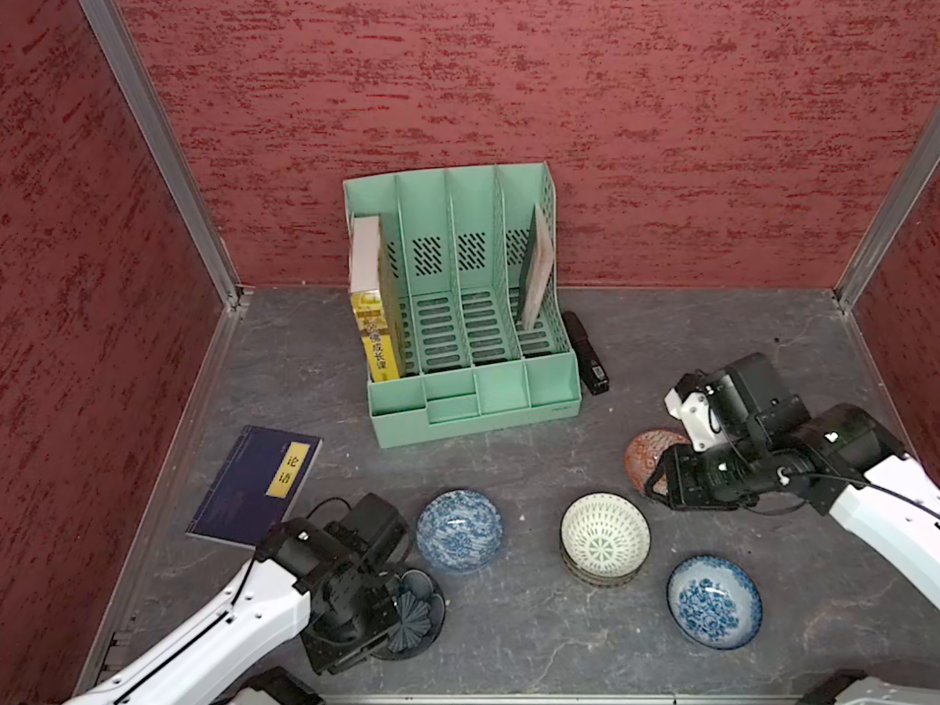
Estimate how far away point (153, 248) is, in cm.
101.5
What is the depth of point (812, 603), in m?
0.87
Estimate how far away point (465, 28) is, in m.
0.88
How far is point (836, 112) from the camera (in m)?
0.99
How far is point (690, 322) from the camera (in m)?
1.19
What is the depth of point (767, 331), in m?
1.18
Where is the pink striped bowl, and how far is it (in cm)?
(623, 579), 81.7 cm
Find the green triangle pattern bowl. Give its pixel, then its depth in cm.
(605, 534), 88.4 cm
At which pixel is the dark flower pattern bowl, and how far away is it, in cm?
(417, 598), 84.4 cm
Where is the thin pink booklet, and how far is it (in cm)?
(544, 247), 104.0 cm
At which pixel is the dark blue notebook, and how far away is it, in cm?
(261, 481), 97.2 cm
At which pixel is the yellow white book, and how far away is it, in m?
(365, 233), 0.933 m
